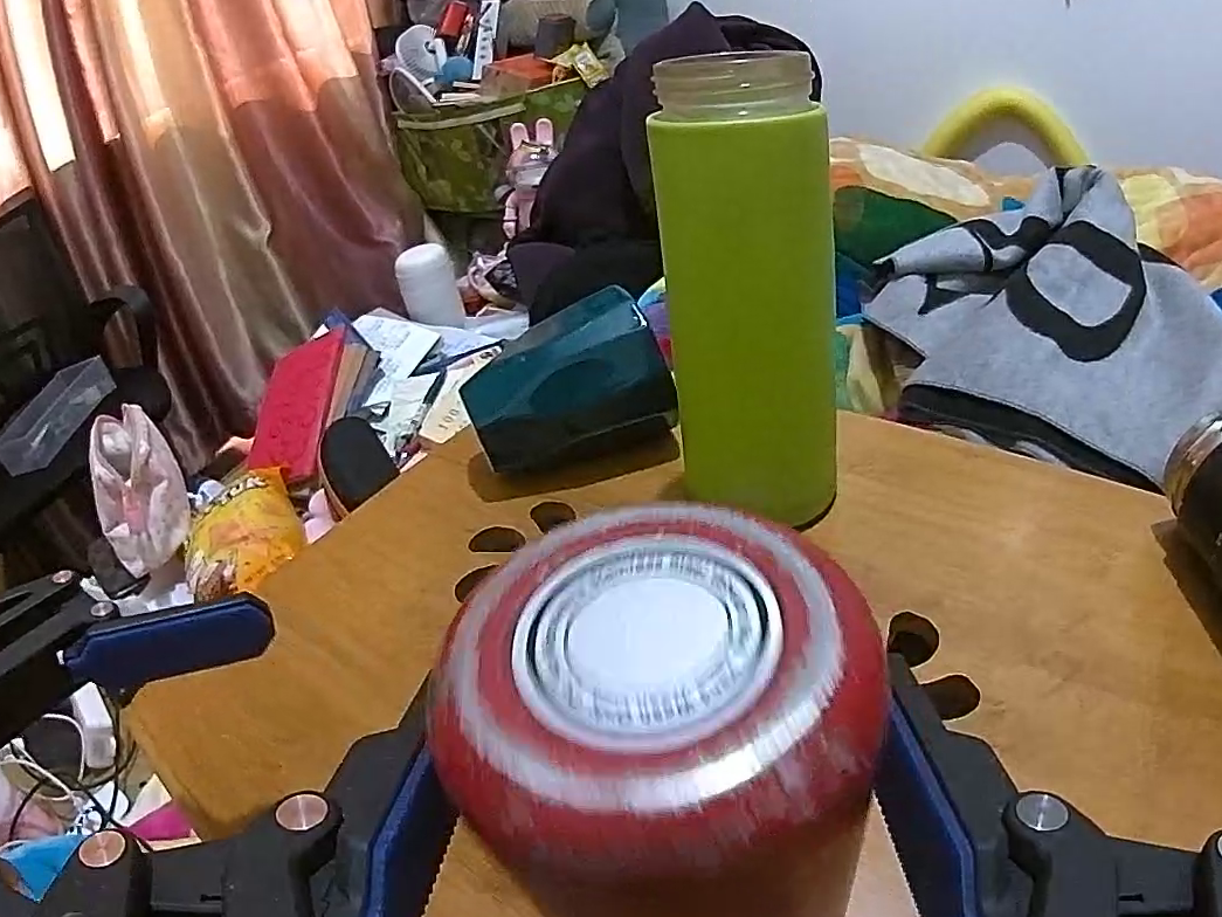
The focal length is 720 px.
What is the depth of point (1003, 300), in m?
0.454
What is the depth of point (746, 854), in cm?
7.0
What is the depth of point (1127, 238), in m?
0.470
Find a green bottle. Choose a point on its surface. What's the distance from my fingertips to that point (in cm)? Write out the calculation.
Where the fingertips would meet: at (668, 690), depth ≈ 12.9 cm
Green bottle: at (734, 133), depth ≈ 19.8 cm
Forward = object depth - fingertip depth = 19.8 - 12.9 = 6.9 cm
Right of the fingertips ≈ 2.1 cm
Down from the fingertips ≈ -14.4 cm
Total distance = √(forward² + right² + down²) = √(6.9² + 2.1² + (-14.4)²) = 16.1 cm
